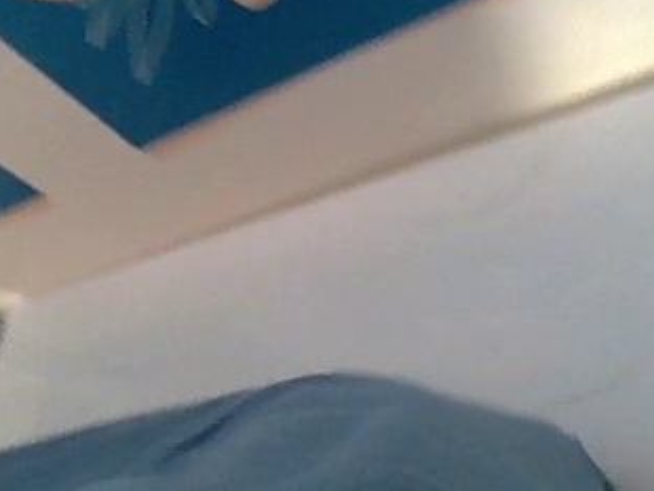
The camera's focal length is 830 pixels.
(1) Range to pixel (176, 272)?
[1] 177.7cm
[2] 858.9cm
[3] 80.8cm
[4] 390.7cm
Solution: [3]
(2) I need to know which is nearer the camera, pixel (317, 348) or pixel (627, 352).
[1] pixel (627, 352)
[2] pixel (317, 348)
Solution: [1]
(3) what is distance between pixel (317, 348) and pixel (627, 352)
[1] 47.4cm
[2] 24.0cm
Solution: [2]
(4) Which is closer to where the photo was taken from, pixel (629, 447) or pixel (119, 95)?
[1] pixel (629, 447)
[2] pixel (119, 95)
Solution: [1]
